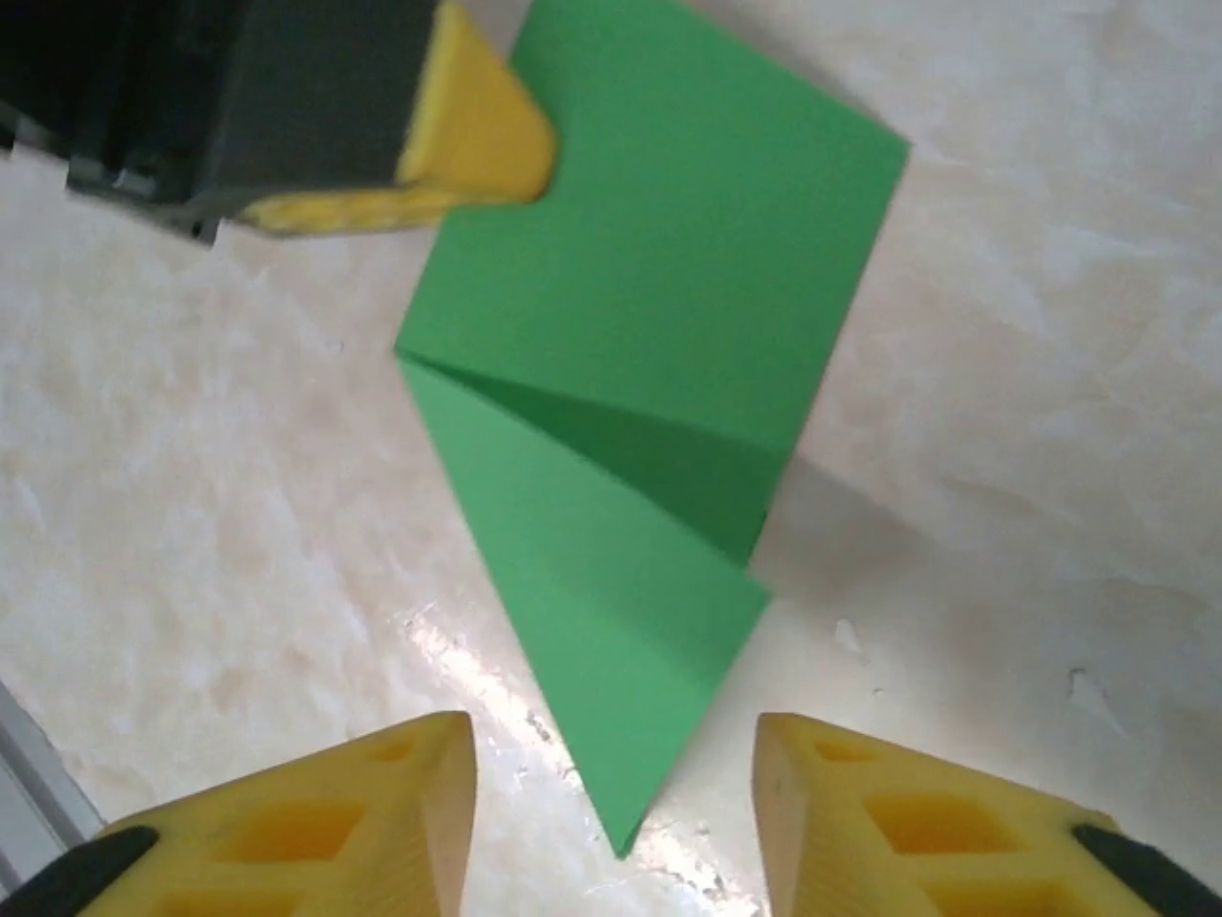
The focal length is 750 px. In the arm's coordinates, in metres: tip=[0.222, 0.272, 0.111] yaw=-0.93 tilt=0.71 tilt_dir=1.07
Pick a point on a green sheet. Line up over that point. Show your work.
Green sheet: at (613, 348)
Where the gripper would land: (750, 677)
Error right in the picture ≈ -0.023 m
Error up in the picture ≈ 0.077 m
Picture right, in the arm's axes = (cos(yaw), sin(yaw)) = (cos(-0.93), sin(-0.93)) = (0.598, -0.802)
Picture up, in the arm's axes = (-sin(yaw), cos(yaw)) = (0.802, 0.598)
Move = error right * picture right + error up * picture up = -0.023 * (0.598, -0.802) + 0.077 * (0.802, 0.598) = (0.048, 0.064) m
Target = tip + move = (0.222, 0.272) + (0.048, 0.064) = (0.270, 0.336) m
Length of the move = sqrt(0.048^2 + 0.064^2) = 0.080 m
Lined up to begin with (within 0.02 m)? 0.080 >= 0.02, so no
